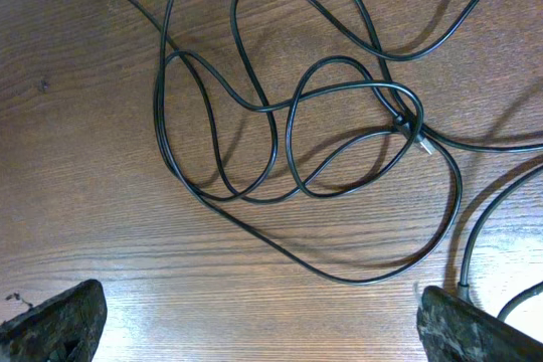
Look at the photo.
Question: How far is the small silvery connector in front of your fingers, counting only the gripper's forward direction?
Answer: 13 cm

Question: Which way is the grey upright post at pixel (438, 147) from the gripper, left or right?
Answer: Not in this picture

